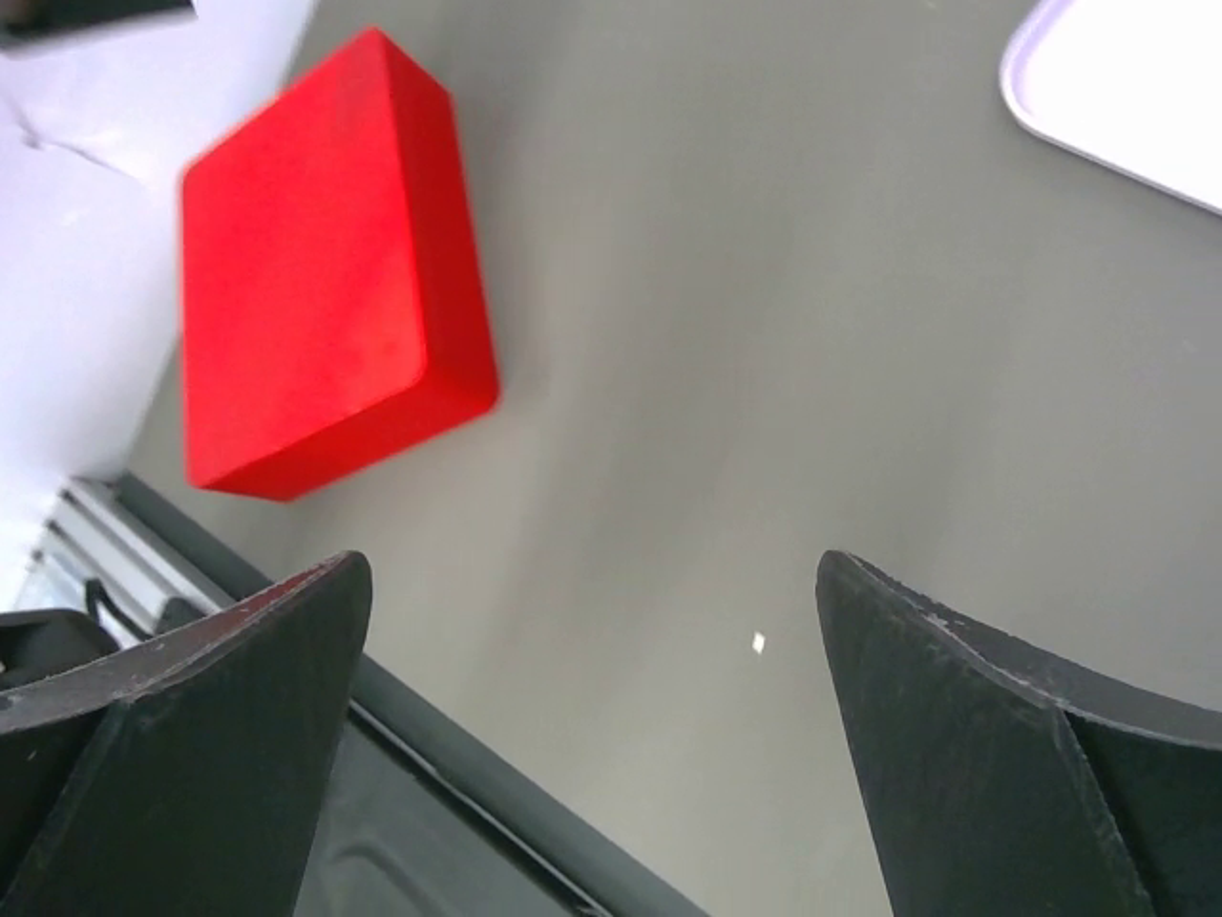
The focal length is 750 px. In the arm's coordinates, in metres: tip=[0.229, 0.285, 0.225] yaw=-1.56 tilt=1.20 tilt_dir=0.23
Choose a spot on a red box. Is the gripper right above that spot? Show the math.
Red box: pixel (337, 342)
Spot straight below the gripper: (829, 627)
Offset right in the image ≈ -0.247 m
Offset up in the image ≈ 0.160 m
Image right, in the arm's axes = (cos(yaw), sin(yaw)) = (cos(-1.56), sin(-1.56)) = (0.011, -1.000)
Image up, in the arm's axes = (-sin(yaw), cos(yaw)) = (1.000, 0.011)
Move = offset right · image right + offset up · image up = -0.247 · (0.011, -1.000) + 0.160 · (1.000, 0.011) = (0.157, 0.249) m
New position = tip + move = (0.229, 0.285) + (0.157, 0.249) = (0.386, 0.534) m
Length of the move = √(0.157² + 0.249²) = 0.294 m
Lined up (within 0.02 m)? 0.294 ≥ 0.02, so no
